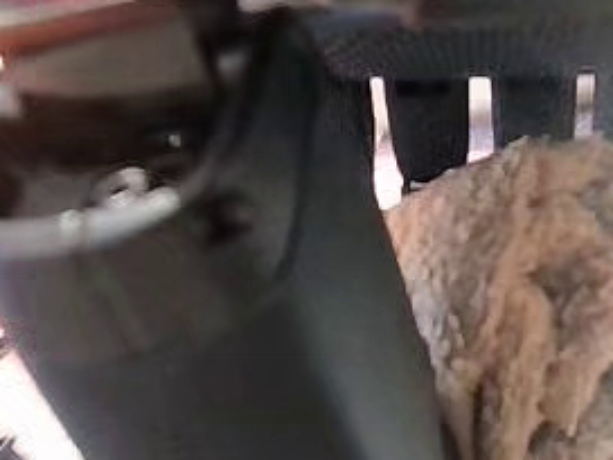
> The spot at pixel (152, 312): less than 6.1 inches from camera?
Yes
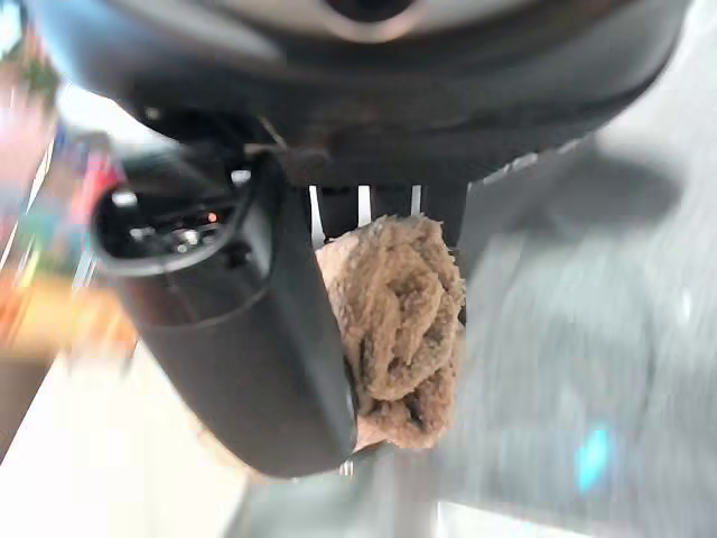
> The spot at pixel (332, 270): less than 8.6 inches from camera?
Yes
